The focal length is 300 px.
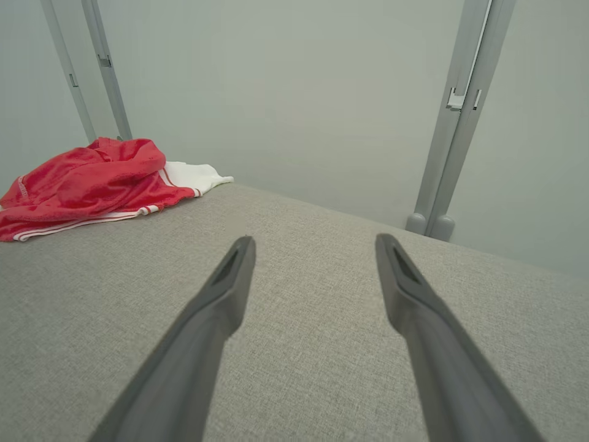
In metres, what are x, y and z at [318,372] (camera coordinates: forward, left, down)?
(0.215, -0.017, 0.109)

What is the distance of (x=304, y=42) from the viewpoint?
59.5cm

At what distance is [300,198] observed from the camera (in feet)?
2.580

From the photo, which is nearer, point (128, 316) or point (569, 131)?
point (128, 316)

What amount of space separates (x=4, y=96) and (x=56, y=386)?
843 mm

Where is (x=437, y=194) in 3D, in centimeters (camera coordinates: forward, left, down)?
(62.1, -30.0, -5.4)

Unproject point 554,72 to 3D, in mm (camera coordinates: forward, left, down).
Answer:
(437, -404, -230)

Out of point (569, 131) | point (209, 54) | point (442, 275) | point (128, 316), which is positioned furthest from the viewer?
point (209, 54)

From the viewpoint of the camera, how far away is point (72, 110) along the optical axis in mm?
856

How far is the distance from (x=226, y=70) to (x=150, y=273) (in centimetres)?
58.3

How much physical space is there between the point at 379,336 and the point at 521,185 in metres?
0.485

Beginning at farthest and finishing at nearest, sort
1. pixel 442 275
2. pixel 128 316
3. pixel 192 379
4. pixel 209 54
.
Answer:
pixel 209 54, pixel 442 275, pixel 128 316, pixel 192 379

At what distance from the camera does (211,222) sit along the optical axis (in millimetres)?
379

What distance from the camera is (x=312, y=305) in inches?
10.47

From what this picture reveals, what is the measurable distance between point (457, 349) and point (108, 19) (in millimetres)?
1097

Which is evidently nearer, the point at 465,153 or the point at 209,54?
the point at 465,153

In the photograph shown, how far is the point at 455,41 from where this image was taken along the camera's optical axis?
475 mm

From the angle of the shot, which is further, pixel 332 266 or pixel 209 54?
pixel 209 54

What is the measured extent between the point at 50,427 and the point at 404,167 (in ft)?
2.052

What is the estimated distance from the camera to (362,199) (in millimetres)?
700

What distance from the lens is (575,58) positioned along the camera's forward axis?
41.7cm

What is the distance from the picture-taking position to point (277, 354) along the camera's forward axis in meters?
0.227

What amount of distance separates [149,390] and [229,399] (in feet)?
0.551
